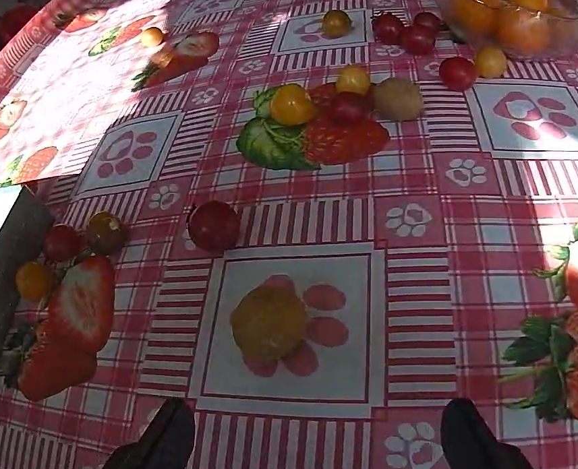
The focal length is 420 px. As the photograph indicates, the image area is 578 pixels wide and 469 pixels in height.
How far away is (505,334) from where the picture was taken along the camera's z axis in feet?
0.439

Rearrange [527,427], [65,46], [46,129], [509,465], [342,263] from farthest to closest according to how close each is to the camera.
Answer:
[65,46] > [46,129] > [342,263] > [527,427] > [509,465]

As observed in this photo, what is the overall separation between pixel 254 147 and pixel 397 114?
0.079 meters

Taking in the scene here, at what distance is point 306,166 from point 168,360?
114 millimetres

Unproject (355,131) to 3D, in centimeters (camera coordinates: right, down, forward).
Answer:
(3.5, -5.6, 21.6)

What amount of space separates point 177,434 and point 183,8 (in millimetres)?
469

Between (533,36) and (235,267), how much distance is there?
21.3 centimetres

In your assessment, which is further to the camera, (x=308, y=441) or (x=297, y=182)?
(x=297, y=182)

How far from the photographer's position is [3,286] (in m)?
0.201

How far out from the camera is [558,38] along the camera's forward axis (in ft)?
0.620

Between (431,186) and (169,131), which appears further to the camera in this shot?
(169,131)

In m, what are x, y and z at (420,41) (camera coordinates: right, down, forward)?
(0.081, -0.128, 0.239)

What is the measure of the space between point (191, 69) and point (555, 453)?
0.336m

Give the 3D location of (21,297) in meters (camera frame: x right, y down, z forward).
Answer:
(-0.163, 0.032, 0.213)

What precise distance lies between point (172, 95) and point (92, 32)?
0.334 metres

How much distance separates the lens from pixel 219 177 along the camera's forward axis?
0.220m

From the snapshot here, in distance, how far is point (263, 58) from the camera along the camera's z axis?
0.290m

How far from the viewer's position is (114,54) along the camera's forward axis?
0.394m

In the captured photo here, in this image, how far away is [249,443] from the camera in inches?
5.29

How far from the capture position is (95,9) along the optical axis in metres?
0.549

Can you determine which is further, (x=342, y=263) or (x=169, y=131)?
(x=169, y=131)

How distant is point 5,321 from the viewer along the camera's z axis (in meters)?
0.200

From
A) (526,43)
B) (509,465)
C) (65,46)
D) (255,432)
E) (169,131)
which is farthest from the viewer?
(65,46)
